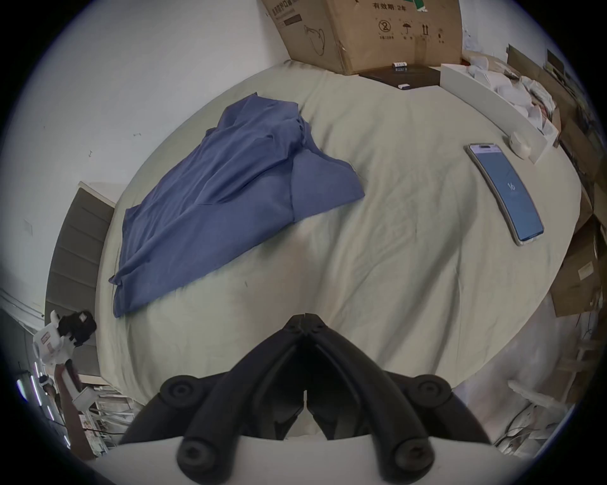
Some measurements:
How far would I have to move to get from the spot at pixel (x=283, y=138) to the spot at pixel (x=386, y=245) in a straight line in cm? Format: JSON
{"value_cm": 21}
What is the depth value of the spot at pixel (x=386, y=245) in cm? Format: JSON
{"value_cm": 16}
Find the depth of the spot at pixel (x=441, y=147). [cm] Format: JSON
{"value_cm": 18}
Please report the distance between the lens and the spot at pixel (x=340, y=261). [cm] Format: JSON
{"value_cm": 17}
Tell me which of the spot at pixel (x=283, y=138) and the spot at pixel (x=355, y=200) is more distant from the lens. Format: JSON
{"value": "spot at pixel (x=283, y=138)"}
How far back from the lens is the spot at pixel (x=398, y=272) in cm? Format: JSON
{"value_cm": 15}
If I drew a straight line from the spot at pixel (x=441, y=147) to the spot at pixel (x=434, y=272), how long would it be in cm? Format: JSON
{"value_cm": 18}
